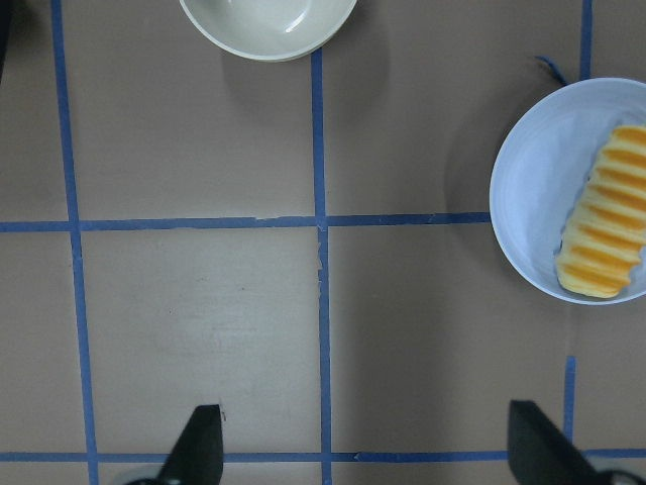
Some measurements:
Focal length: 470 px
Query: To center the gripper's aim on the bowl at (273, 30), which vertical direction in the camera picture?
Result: up
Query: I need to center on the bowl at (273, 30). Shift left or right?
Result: left
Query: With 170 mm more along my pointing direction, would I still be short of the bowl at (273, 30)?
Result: yes
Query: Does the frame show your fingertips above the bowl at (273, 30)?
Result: no
